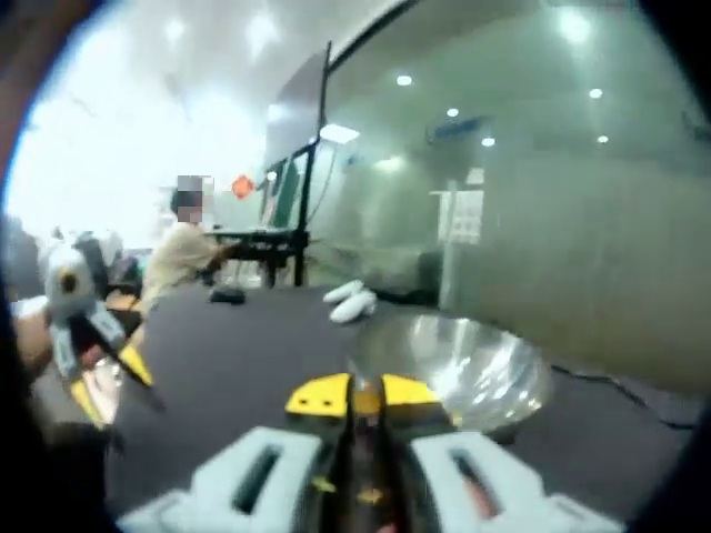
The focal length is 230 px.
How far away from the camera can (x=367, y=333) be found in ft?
0.82

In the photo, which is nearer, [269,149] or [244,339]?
[244,339]

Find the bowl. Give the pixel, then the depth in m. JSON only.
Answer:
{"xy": [467, 372], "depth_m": 0.233}

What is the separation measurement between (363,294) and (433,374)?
30.3cm

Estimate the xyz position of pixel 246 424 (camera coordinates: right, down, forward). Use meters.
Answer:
(-0.119, 0.157, 0.174)

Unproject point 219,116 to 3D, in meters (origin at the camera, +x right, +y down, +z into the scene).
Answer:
(-2.157, -2.269, 2.417)

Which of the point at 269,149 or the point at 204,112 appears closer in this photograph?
the point at 269,149

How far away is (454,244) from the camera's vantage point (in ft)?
2.02

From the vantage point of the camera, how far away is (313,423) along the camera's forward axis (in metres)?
0.06

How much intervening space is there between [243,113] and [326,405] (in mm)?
3832

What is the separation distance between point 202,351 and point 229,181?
3.76 meters

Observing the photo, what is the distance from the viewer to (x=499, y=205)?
48.6 cm

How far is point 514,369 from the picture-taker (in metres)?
0.20

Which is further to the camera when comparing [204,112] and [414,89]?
[204,112]

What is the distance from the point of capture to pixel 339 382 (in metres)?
0.10

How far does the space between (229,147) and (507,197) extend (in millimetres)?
3774

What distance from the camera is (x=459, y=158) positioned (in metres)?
0.57

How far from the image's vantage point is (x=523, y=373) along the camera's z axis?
7.23 inches
